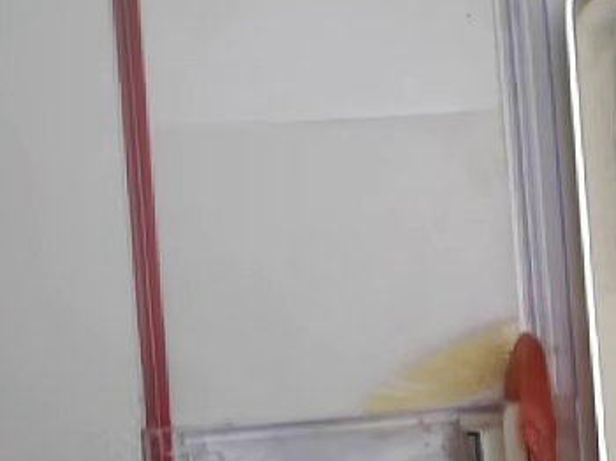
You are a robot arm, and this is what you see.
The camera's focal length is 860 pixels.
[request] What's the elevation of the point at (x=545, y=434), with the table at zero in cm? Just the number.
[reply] 5.2
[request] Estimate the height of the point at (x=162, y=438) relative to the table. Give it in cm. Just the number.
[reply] 0.0
